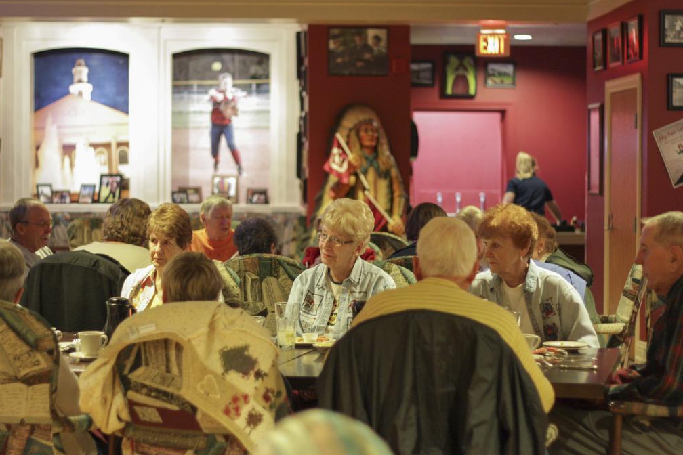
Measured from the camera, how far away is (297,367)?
10.7ft

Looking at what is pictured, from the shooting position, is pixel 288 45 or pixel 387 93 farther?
pixel 288 45

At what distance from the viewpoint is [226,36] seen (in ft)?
37.3

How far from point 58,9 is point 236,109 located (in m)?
2.87

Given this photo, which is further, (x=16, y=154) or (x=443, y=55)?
(x=443, y=55)

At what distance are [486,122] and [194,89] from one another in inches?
206

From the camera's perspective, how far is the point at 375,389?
2.63 metres

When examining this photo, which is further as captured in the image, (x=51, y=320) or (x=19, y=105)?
(x=19, y=105)

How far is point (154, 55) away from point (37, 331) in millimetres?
8727

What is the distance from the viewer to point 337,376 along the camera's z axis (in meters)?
2.66

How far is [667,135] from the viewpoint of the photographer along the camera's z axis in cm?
797

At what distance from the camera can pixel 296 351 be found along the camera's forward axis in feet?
11.7

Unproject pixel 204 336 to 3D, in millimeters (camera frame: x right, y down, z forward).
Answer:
(-368, 292, 2645)

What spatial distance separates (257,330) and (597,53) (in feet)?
23.6

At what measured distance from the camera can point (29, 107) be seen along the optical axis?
11298mm

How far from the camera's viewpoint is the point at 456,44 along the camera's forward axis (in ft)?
45.2

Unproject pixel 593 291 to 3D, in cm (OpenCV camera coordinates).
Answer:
(254, 65, 997)

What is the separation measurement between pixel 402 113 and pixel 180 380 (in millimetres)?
7142

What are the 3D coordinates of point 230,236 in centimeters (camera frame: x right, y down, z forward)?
(-78, 6, 693)

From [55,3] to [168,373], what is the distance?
7.07 metres

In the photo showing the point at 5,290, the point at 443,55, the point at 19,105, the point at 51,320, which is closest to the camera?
the point at 5,290

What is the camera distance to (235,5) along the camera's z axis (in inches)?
351

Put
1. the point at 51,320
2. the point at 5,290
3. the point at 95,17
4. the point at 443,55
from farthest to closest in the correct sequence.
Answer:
the point at 443,55 → the point at 95,17 → the point at 51,320 → the point at 5,290
